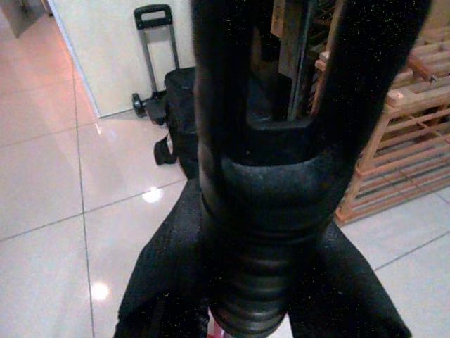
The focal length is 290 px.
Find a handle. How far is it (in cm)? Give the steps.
Position in the image: (149, 24)
Opposite edges: (135, 19), (171, 12)
Size in the image = √((171 − 135)² + (19 − 12)²) = 37 px
Physical size ≈ 14.2 cm
Depth = focal length × physical size / size in the image = 290 × 14.2 / 37 = 111.3 cm
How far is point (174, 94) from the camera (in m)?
0.971
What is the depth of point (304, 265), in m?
0.062
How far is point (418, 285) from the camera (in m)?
0.736
